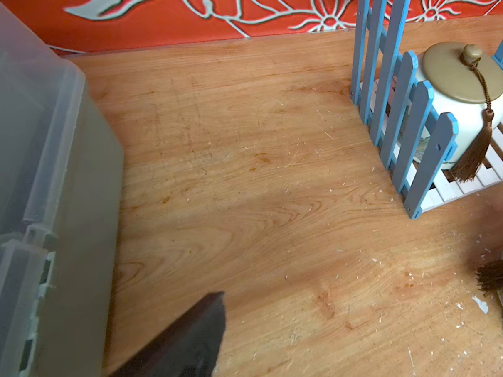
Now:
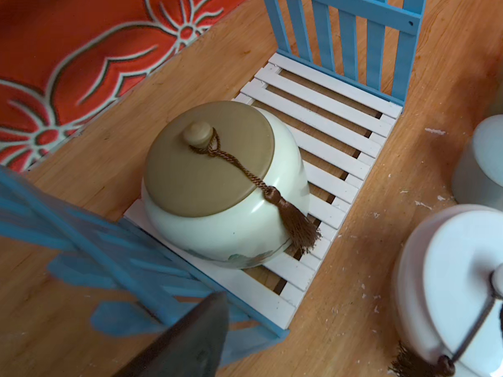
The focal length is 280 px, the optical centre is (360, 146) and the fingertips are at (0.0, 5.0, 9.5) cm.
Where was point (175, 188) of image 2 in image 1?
[440, 71]
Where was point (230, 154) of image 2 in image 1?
[481, 75]
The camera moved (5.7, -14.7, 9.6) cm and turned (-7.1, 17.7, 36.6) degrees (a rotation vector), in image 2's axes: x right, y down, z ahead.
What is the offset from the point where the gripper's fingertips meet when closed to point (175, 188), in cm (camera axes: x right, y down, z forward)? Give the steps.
Match in image 1: (440, 71)
Lens distortion: small
Without the rotation = (440, 71) rotated by (7.1, -17.7, -36.6) degrees = (286, 28)
Shift in y = 28 − 188 = -160 px
Pixels from centre = 28 − 146 = -118 px
Depth = (focal length × move down − pixels from centre × move ahead) / shift = (280 × (-14.7) − (-118) × 9.6) / (-160) = (-4116 − (-1132.8)) / (-160) = -2983.2 / (-160) = 18.6 cm
Right of the camera ≈ -12.3 cm
Down from the camera ≈ 2.6 cm
Offset = (right, down, depth) − fingertips = (-12.3, 2.6, 18.6) − (0.0, 5.0, 9.5) = (-12.3, -2.4, 9.1) cm
Would closing now pinch that exact spot? no
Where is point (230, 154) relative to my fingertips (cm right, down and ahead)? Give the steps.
Match in image 1: (481, 75)
Lens distortion: small
Without the rotation = (481, 75) rotated by (7.1, -17.7, -36.6) degrees = (322, 11)
Shift in y = 11 − 154 = -143 px
Pixels from centre = 11 − 146 = -135 px
Depth = (focal length × move down − pixels from centre × move ahead) / shift = (280 × (-14.7) − (-135) × 9.6) / (-143) = (-4116 − (-1296)) / (-143) = -2820 / (-143) = 19.7 cm
Right of the camera = (x − centre x) × depth / focal length = (230 − 360) × 19.7 / 280 = -9.1 cm
Down from the camera = (y − centre y) × depth / focal length = (154 − 146) × 19.7 / 280 = 0.6 cm
Offset = (right, down, depth) − fingertips = (-9.1, 0.6, 19.7) − (0.0, 5.0, 9.5) = (-9.1, -4.4, 10.2) cm
Would closing now pinch that exact spot? no
